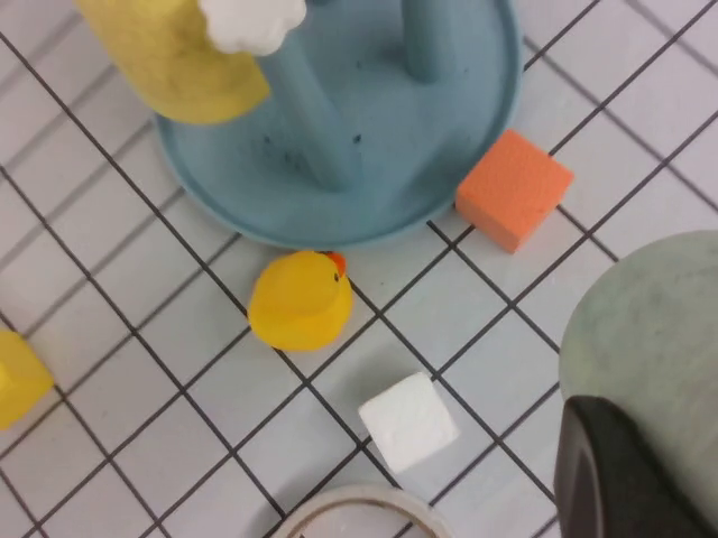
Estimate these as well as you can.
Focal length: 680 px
[request] How far away does the yellow block @ [17, 376] sit from the point where this was shot (inches)?
[reply] about 12.6 inches
[request] How wide is the yellow duck @ [297, 300] where the fingers would close on it (inches)?
[reply] about 1.9 inches
[request] When you look at this photo, can you tell me which of the two, the yellow cup @ [181, 57] or the yellow duck @ [297, 300], is positioned farther away from the camera that took it?
[reply] the yellow duck
[request] Say the depth of the blue stand @ [338, 168]. Use inches.
[reply] about 12.6 inches
